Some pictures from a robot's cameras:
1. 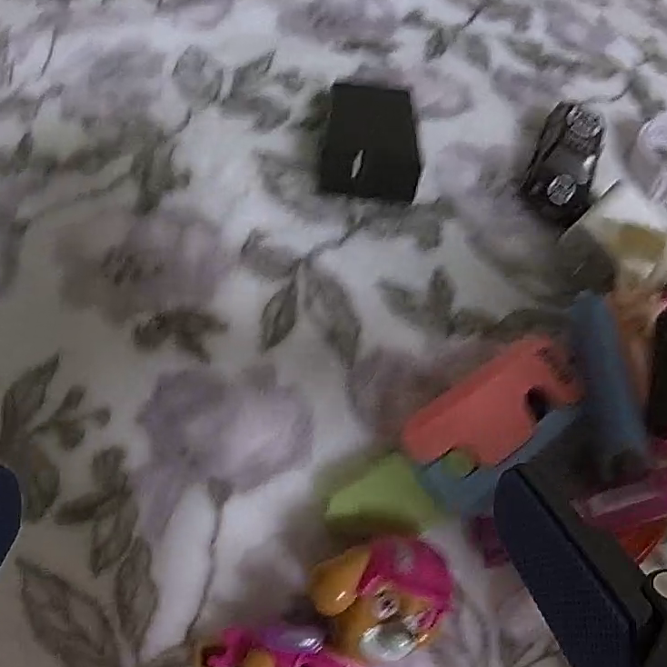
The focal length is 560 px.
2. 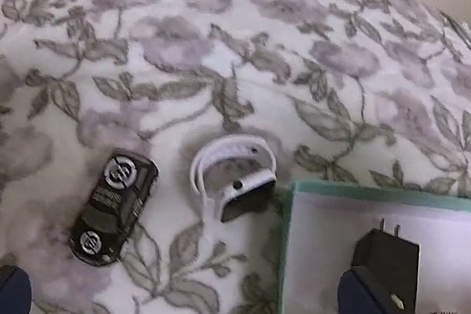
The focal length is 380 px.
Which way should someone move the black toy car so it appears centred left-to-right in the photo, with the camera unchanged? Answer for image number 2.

Right.

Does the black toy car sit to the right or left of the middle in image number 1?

Right.

